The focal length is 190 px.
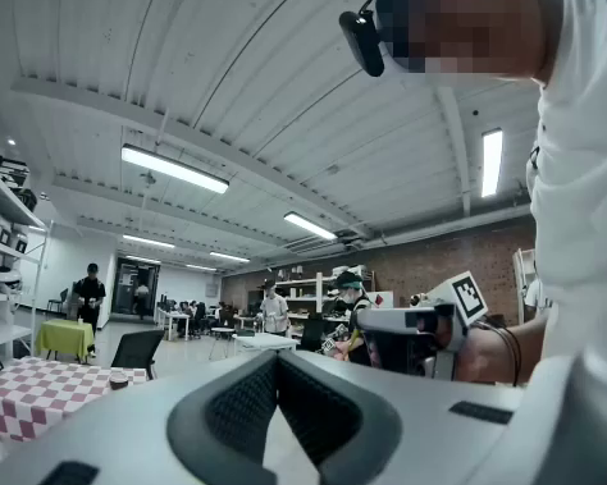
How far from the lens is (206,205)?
3185 mm

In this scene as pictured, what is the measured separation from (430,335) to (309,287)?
4632mm

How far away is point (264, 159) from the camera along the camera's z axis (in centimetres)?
222.8

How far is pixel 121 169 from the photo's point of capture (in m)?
1.938

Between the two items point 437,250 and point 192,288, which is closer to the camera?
point 437,250

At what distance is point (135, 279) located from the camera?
4.628m

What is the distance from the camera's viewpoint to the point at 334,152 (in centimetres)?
218.1

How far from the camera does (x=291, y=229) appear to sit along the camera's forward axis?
14.376ft

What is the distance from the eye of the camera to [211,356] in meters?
3.522

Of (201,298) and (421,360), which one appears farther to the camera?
(201,298)

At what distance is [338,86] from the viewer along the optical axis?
1413mm

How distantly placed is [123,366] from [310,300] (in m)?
3.771

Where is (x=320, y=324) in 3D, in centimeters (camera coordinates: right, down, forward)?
(37.3, 161.0, 364.7)

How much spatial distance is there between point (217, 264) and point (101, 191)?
377.6 centimetres

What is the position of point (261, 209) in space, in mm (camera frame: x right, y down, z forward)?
(-742, -613, 3430)

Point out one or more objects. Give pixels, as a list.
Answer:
- red-and-white checked table (35, 393)
- small cup (119, 376)

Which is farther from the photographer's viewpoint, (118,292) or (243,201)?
(118,292)

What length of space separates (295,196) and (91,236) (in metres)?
6.155
